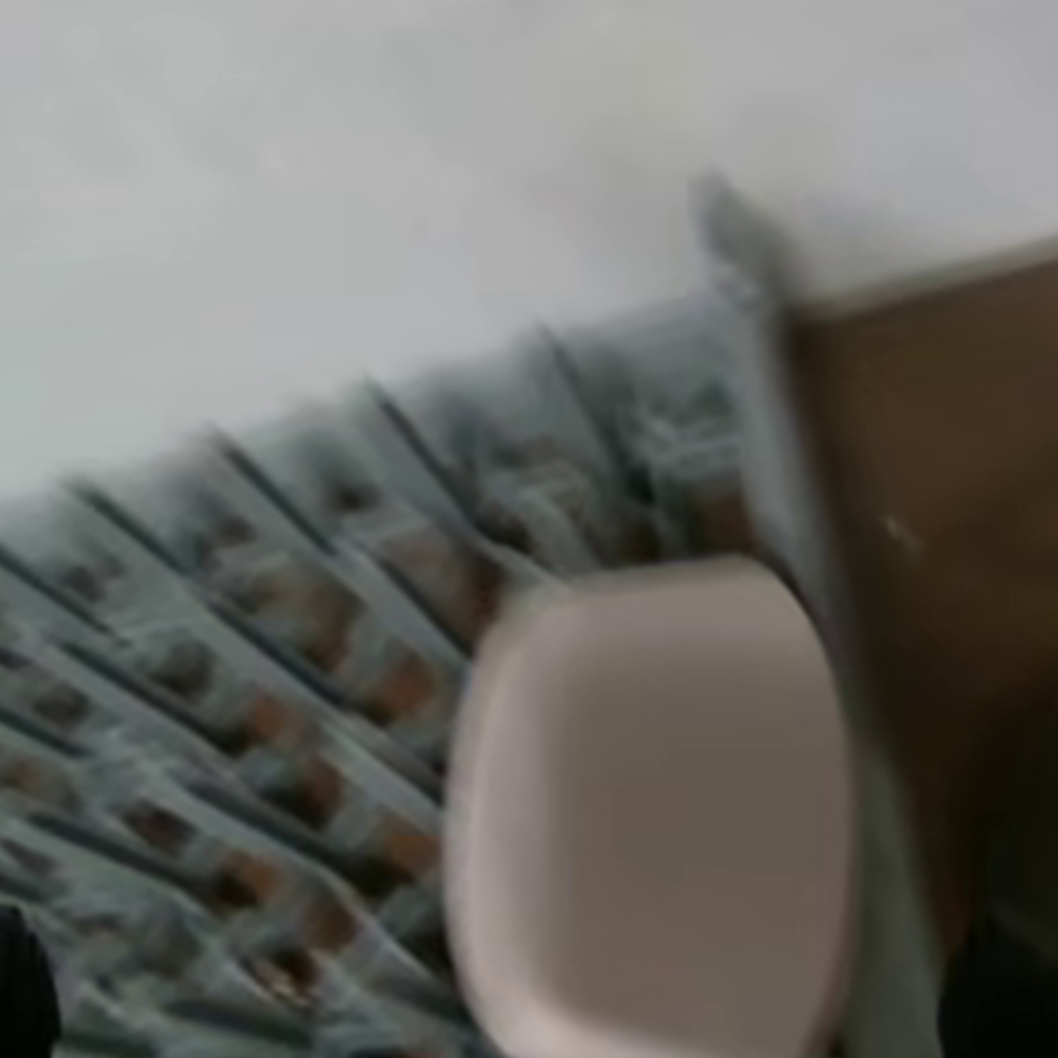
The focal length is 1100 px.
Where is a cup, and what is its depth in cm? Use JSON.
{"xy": [658, 833], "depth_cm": 19.6}
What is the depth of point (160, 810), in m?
0.358
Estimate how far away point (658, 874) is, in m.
0.195
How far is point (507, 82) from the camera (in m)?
0.312
